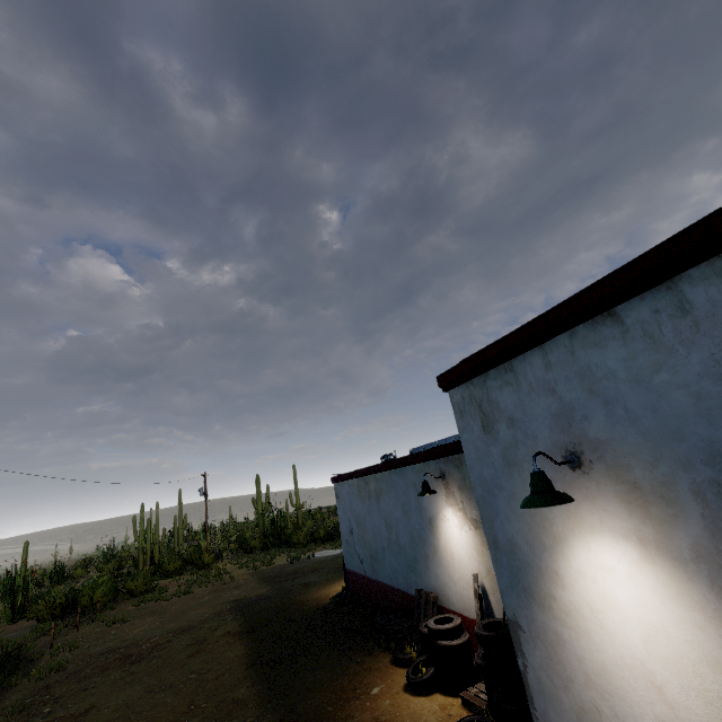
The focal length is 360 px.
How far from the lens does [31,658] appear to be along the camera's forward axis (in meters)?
13.9

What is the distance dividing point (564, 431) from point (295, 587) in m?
17.7

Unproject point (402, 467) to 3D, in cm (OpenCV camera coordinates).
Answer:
(112, 289, 980)

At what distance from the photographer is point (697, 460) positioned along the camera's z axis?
2631 mm

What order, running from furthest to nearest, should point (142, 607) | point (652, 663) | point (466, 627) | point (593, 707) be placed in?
point (142, 607), point (466, 627), point (593, 707), point (652, 663)

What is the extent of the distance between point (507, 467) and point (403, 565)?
23.3ft

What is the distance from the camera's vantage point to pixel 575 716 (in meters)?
3.57

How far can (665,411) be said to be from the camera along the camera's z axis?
2.81 meters

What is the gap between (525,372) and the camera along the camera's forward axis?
4012 mm

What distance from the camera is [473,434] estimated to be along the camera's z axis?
482cm

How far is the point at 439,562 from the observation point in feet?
27.4

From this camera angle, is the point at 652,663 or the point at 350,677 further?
the point at 350,677

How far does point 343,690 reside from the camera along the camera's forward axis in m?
7.17

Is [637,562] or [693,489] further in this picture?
[637,562]

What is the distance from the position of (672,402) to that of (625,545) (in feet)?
4.33

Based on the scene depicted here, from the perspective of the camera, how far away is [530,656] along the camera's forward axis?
160 inches

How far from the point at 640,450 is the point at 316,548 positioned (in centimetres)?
3227

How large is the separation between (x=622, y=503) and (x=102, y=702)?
12446 mm

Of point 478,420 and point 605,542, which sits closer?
point 605,542

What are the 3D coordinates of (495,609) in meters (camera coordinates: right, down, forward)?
(2.52, 4.65, 6.74)

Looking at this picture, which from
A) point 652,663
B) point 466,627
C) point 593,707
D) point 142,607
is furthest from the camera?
point 142,607

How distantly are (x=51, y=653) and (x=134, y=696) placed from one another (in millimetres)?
9451

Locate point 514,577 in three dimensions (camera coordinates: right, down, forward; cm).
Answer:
(180, 253, 423)
